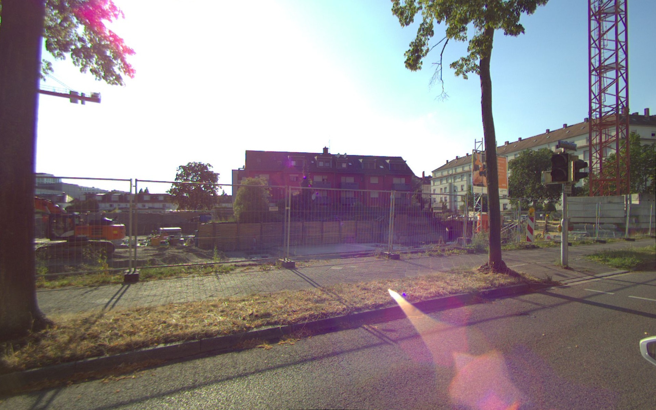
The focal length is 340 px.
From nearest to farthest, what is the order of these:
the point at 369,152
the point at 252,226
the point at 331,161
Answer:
1. the point at 252,226
2. the point at 331,161
3. the point at 369,152

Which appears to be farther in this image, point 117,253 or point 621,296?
point 117,253

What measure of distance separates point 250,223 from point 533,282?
38.8 m

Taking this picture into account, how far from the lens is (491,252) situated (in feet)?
25.9

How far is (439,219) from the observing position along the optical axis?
61787 millimetres

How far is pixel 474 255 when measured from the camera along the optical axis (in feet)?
34.0

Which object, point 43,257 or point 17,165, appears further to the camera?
point 43,257

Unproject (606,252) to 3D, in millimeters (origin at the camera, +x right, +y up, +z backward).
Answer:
(9060, -1409, -11030)

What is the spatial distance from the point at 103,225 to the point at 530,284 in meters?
29.3

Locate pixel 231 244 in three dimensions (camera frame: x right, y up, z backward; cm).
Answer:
(-1237, -447, -4214)

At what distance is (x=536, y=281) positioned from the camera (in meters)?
7.43

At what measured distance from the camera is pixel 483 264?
789cm

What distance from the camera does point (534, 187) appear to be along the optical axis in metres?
44.9

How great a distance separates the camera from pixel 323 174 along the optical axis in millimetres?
65286

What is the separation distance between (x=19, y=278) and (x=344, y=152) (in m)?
56.9

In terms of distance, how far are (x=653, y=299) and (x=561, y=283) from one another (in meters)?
1.63

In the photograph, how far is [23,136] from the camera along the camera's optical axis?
367 cm

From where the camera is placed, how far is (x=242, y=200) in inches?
1731

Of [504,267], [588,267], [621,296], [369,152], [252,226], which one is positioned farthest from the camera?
[369,152]

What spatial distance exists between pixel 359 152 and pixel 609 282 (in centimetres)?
6739

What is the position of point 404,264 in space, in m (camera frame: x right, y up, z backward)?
(1.93, -1.43, -8.82)

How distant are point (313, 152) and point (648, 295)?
65256 mm

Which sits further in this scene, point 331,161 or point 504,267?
point 331,161
